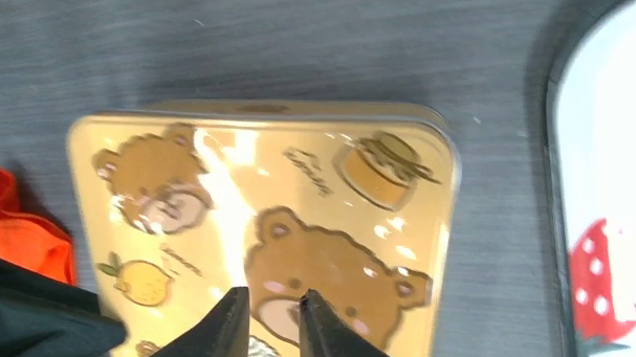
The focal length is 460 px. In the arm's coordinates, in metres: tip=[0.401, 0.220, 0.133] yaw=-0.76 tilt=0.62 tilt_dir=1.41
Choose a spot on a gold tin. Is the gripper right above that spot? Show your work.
Gold tin: at (284, 198)
Going straight down, the gripper lands at: (322, 238)
Offset right in the image ≈ -0.018 m
Offset up in the image ≈ 0.017 m
Image right, in the arm's axes = (cos(yaw), sin(yaw)) = (cos(-0.76), sin(-0.76)) = (0.725, -0.689)
Image up, in the arm's axes = (-sin(yaw), cos(yaw)) = (0.689, 0.725)
Move = offset right * image right + offset up * image up = -0.018 * (0.725, -0.689) + 0.017 * (0.689, 0.725) = (-0.001, 0.025) m
New position = tip + move = (0.401, 0.220) + (-0.001, 0.025) = (0.400, 0.245) m
Distance to move = sqrt((-0.001)^2 + 0.025^2) = 0.025 m
Lined up (within 0.02 m)? 0.025 >= 0.02, so no
